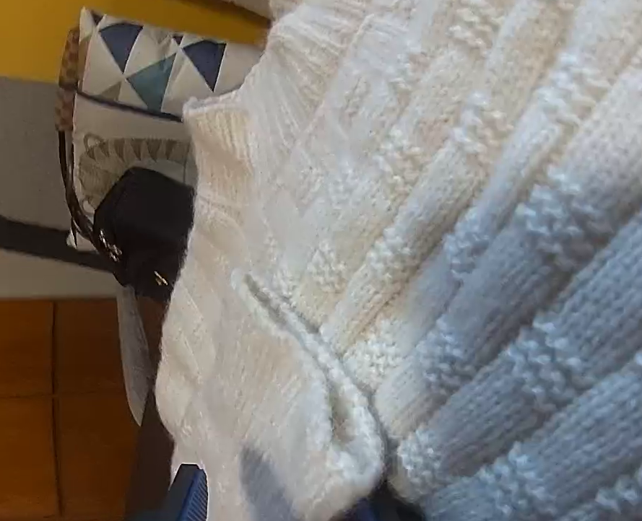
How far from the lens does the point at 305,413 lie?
0.361ft

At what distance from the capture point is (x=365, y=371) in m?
0.104

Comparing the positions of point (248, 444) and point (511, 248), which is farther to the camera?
point (248, 444)

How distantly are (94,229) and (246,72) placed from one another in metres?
0.380

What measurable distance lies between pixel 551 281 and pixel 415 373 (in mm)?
37

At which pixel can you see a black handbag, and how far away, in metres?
[142,235], 0.655 metres

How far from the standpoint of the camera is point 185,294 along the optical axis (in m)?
0.247

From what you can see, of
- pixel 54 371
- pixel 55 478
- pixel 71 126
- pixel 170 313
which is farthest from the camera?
pixel 54 371

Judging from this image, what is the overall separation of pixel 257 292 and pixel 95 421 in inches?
50.01

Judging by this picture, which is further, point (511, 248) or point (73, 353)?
point (73, 353)

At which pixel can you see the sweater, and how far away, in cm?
[539, 177], 6.4 cm

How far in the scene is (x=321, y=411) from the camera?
4.09 inches

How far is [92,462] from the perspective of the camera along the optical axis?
3.418ft

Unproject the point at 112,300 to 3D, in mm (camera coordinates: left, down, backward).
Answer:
(757, 124, -1493)

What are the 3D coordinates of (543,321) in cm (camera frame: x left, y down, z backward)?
(-3.6, 0.8, -6.5)

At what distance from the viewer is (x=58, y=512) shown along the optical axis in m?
0.892

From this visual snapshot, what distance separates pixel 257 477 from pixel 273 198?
10.4cm

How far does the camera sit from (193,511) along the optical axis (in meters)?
0.090

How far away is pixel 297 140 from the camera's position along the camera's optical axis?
0.161m
